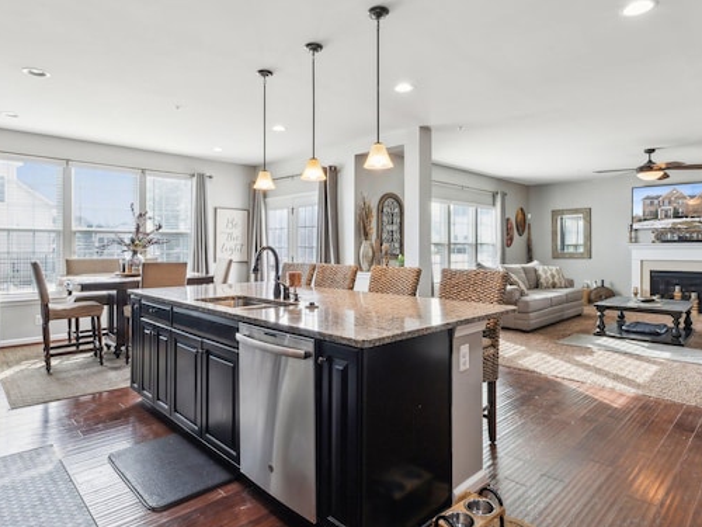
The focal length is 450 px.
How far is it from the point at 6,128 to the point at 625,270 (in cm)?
1028

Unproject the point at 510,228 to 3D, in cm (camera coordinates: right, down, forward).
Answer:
(332, -74, 947)

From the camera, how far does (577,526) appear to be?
80.0 inches

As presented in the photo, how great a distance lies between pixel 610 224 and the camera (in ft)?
29.8

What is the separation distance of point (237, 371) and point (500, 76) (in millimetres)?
3080

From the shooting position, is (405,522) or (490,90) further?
(490,90)

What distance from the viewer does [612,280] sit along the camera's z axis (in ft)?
30.0

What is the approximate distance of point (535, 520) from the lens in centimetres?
207

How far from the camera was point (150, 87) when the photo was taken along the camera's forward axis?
3.87 m

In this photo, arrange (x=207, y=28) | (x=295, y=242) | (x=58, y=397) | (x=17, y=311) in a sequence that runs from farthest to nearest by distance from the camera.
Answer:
(x=295, y=242) > (x=17, y=311) > (x=58, y=397) > (x=207, y=28)

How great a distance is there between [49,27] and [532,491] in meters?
3.87

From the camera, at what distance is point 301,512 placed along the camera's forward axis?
195 centimetres

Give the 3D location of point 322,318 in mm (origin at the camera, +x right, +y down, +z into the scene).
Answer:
(-138, 259, 2155)

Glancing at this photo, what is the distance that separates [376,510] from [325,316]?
85cm

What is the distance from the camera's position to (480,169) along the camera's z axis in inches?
318

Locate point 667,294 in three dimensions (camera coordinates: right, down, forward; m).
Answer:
(5.75, 0.56, 8.32)

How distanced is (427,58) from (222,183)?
4729 millimetres

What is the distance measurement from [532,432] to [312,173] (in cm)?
241

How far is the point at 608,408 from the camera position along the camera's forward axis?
344 cm

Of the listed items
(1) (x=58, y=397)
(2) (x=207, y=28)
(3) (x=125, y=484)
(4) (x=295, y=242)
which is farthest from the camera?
(4) (x=295, y=242)

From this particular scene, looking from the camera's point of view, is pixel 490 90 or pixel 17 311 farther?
pixel 17 311

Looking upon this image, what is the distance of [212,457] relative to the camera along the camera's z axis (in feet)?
8.62

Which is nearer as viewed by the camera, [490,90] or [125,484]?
[125,484]
